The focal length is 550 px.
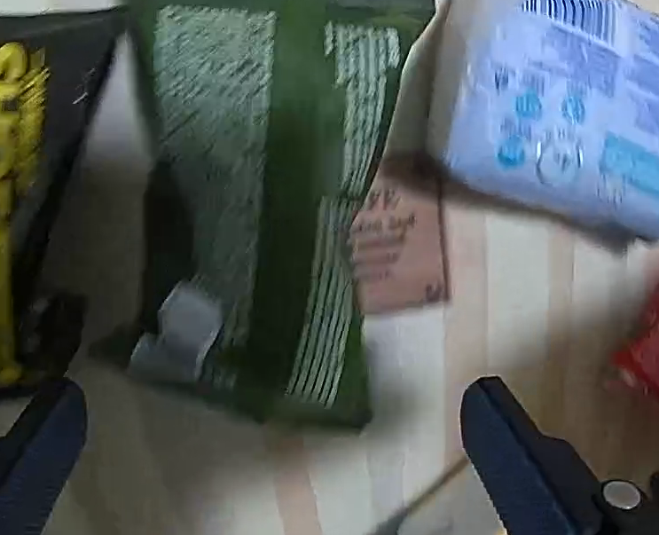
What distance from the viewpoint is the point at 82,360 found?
0.497 ft

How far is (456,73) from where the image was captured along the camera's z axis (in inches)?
4.74

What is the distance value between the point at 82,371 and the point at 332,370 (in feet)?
0.26

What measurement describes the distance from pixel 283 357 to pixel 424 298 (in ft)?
0.15

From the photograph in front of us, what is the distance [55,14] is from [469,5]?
0.349ft

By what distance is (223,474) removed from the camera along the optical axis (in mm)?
167

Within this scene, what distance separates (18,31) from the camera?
115 millimetres

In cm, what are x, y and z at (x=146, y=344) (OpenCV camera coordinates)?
(-4.5, 2.0, 12.9)

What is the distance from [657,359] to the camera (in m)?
0.17

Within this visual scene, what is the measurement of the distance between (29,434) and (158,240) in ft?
0.20

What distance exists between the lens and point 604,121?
116mm

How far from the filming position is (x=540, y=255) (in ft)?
0.51

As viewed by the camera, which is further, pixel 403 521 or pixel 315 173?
pixel 403 521

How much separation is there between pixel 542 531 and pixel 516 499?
0.034 feet

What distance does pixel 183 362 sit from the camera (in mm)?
130

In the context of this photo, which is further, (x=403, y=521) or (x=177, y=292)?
(x=403, y=521)

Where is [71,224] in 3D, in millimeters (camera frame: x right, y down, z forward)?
(-71, -11, 139)

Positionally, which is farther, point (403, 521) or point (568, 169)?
point (403, 521)

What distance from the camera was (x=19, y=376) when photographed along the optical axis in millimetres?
133

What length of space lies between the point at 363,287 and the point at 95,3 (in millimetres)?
105

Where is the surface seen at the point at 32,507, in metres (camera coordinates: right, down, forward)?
(-0.047, 0.040, 0.073)
